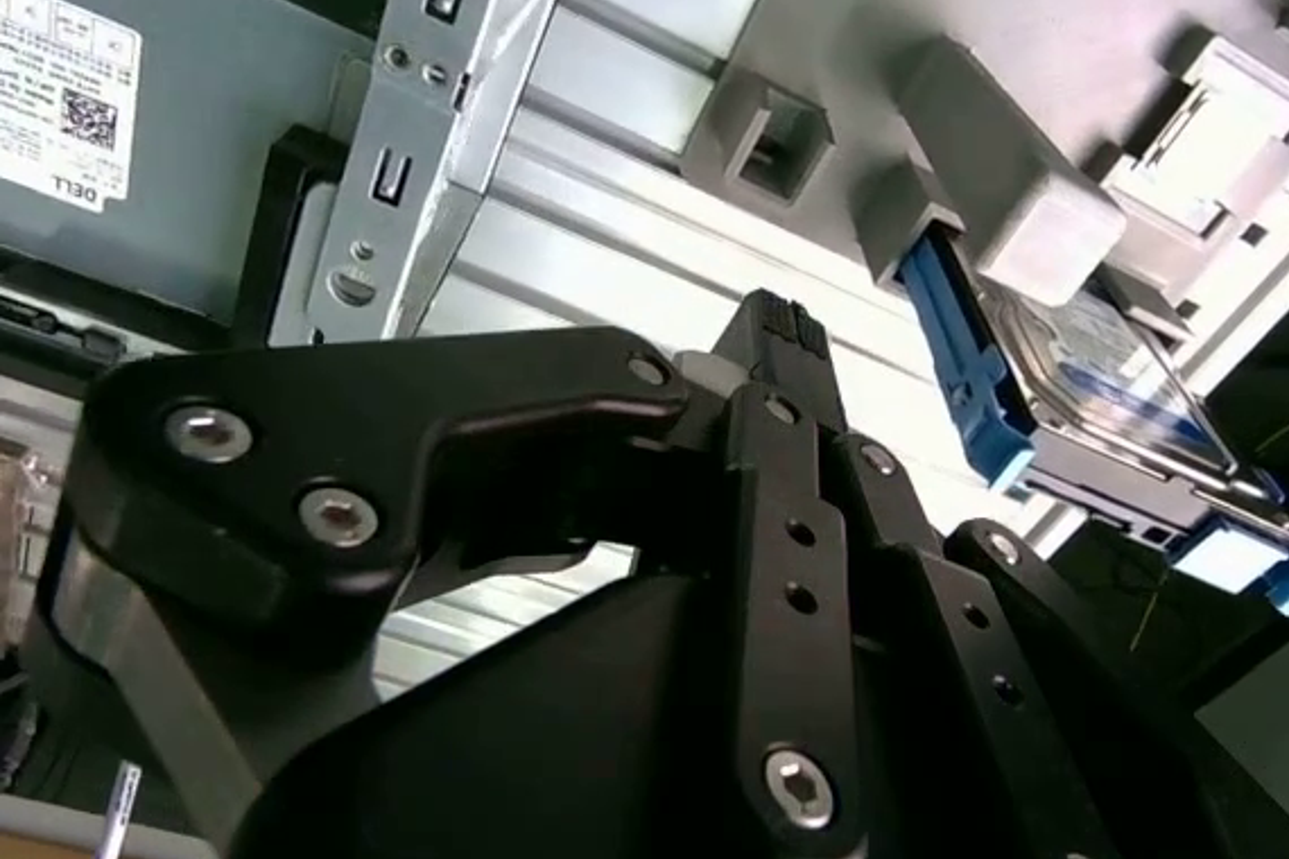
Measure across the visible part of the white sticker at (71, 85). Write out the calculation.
True size ~ 4.1 cm
Edge pixels: (71, 5), (71, 202)
Apparent size = 202 - 5 = 197 px
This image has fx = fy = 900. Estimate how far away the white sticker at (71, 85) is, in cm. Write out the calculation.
Distance from the camera = focal length * true size / apparent size = 900 * 4.1 / 197 = 18.7 cm
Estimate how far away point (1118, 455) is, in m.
0.240
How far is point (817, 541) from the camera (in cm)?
9.5
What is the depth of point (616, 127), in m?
0.341
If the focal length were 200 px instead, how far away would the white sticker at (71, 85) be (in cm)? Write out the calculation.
Distance from the camera = focal length * true size / apparent size = 200 * 4.1 / 197 = 4.2 cm
